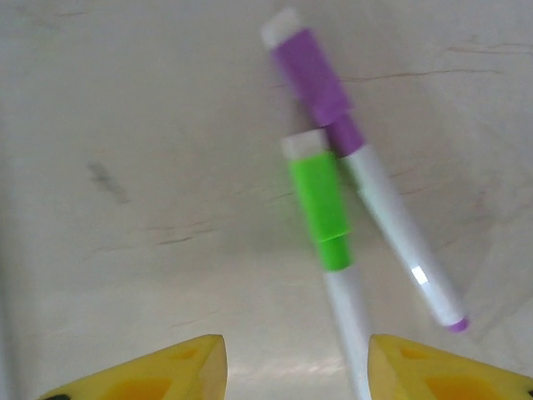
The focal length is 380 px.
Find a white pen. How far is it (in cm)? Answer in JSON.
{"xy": [292, 44], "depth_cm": 9.6}
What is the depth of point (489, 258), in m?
0.131
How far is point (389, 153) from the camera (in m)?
0.118
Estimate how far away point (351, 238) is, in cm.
12.2
